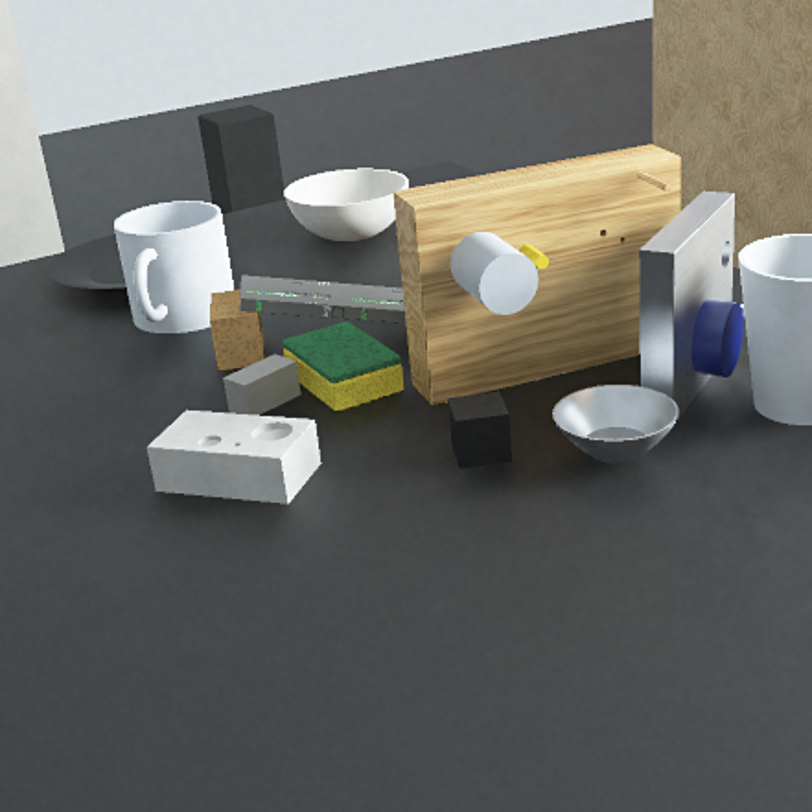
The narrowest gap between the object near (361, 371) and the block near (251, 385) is 0.006 metres.
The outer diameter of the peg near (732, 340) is 0.054 metres.
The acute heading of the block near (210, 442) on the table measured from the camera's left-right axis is 19 deg.
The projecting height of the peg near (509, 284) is 0.053 metres.
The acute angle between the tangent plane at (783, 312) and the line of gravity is 7 deg.
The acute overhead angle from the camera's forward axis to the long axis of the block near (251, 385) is 46 deg.
